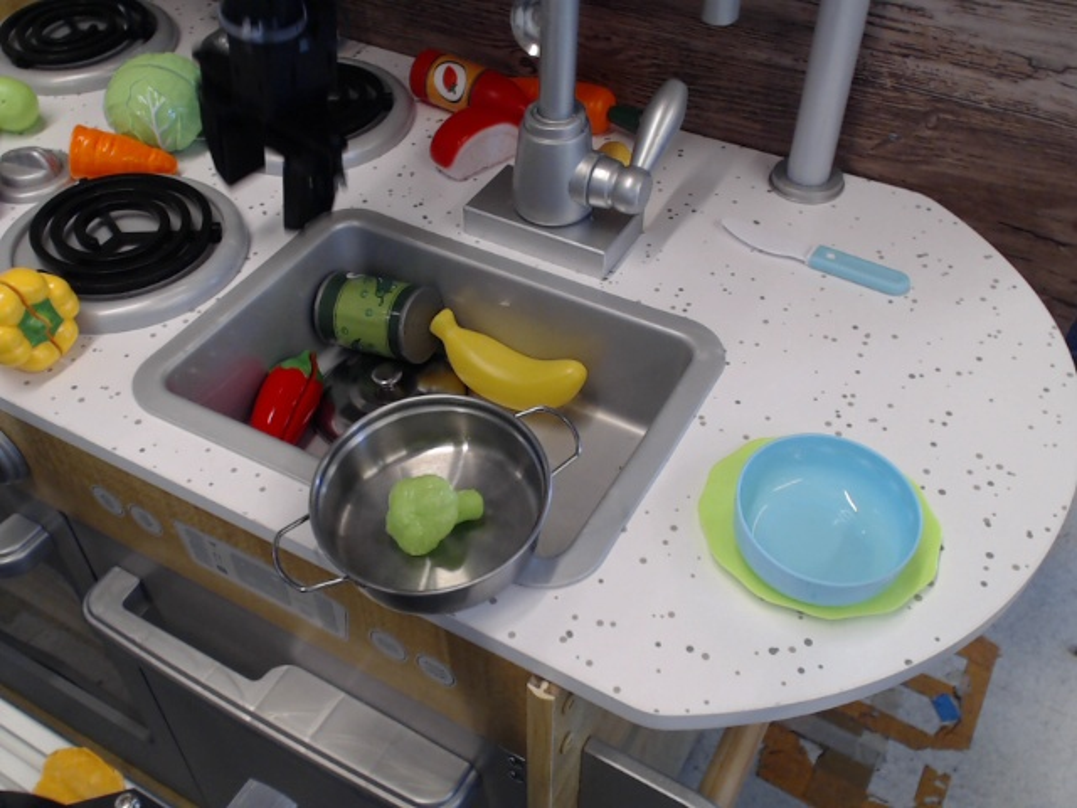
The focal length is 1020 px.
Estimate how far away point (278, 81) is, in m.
0.484
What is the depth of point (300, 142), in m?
0.514
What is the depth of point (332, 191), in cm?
50.7
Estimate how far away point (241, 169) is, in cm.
56.0
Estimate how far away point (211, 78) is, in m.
0.527
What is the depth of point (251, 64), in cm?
48.0
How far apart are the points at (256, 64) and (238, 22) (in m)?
0.021
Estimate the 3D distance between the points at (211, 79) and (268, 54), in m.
0.069
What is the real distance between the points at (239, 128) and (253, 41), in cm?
9.3
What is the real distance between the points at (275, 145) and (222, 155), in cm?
4.3
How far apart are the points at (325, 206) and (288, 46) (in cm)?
9.2
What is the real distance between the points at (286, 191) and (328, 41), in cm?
7.6
